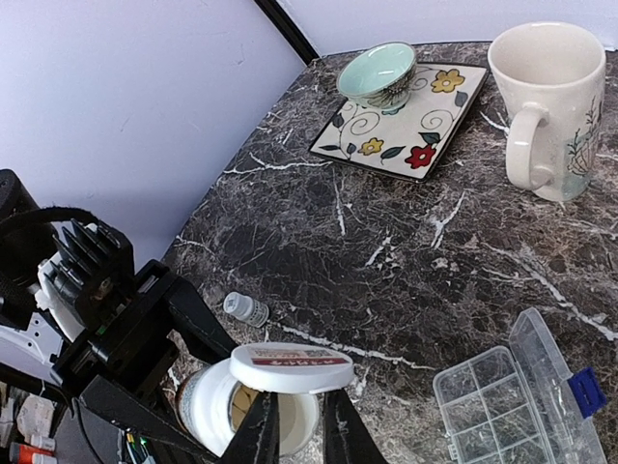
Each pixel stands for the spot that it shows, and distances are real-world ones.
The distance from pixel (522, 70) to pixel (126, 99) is 624 millimetres.
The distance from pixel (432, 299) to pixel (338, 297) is 100 millimetres.
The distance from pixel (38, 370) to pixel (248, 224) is 595 millimetres.
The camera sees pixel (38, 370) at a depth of 530 millimetres.
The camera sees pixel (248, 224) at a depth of 501 millimetres.
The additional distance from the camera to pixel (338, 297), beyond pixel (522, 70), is 134 millimetres.
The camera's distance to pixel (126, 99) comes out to 538 millimetres.
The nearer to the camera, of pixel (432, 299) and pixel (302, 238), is pixel (432, 299).
